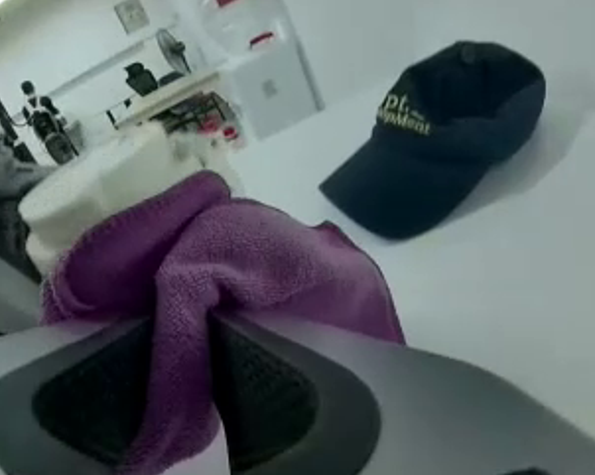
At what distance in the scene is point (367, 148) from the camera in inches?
12.46

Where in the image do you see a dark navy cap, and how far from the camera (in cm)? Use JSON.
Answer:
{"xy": [440, 136], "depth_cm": 26.3}

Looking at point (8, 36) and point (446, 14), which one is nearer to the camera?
point (446, 14)

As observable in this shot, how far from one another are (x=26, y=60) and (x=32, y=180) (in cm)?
555.9

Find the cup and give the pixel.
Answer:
(109,176)

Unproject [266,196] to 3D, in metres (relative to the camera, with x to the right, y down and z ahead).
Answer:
(-0.041, -0.057, 0.419)

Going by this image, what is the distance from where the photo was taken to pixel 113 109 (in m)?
3.73

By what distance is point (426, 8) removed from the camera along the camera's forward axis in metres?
0.47

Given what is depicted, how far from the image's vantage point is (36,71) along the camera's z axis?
9.982ft

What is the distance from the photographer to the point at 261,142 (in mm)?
551

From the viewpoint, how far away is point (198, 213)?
10.3cm

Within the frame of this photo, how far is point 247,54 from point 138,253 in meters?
1.14

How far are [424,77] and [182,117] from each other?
3.58 metres

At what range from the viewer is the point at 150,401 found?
0.305 ft

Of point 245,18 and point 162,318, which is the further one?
point 245,18

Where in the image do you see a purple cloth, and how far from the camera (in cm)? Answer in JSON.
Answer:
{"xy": [207, 278], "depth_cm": 9.7}

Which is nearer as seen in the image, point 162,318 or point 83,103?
point 162,318

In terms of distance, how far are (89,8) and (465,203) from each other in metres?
5.41

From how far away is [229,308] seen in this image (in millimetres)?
104

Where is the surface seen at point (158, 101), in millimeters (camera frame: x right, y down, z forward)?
(-871, -867, 1632)
